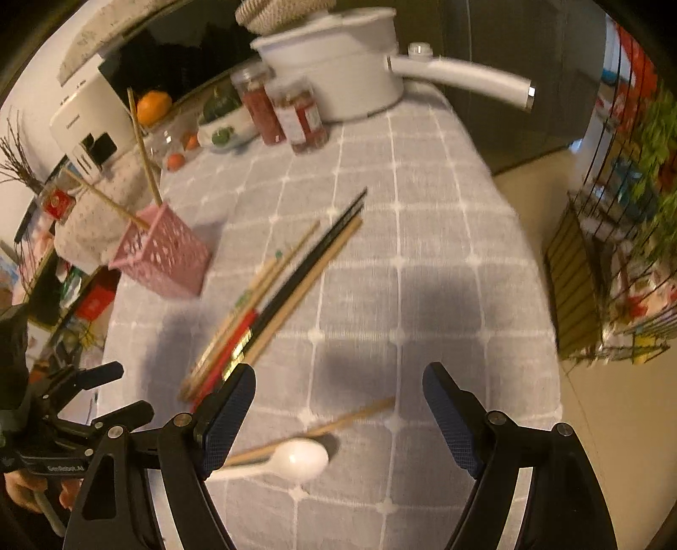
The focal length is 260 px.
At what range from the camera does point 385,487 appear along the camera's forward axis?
0.511 ft

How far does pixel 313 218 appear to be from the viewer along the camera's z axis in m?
0.281

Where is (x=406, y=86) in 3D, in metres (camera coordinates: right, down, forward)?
(0.128, -0.408, 0.368)

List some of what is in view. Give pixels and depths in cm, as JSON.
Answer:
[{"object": "white spoon", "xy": [296, 461], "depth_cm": 17.6}]

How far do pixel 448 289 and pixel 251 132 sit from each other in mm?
403

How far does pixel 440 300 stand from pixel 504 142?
0.628m

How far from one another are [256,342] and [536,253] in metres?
0.645

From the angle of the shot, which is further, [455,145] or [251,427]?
[455,145]

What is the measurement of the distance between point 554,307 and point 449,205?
0.423 meters

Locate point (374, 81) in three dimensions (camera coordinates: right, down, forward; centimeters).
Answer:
(5.0, -31.5, 28.1)

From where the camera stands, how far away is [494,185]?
0.243m

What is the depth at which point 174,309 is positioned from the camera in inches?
10.98

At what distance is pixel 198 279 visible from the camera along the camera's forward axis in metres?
0.276

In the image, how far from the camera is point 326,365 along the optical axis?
0.691 feet

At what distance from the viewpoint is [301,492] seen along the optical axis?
16.6 cm

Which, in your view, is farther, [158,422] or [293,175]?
[293,175]

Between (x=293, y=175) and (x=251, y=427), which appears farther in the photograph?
(x=293, y=175)

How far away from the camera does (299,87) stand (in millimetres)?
242
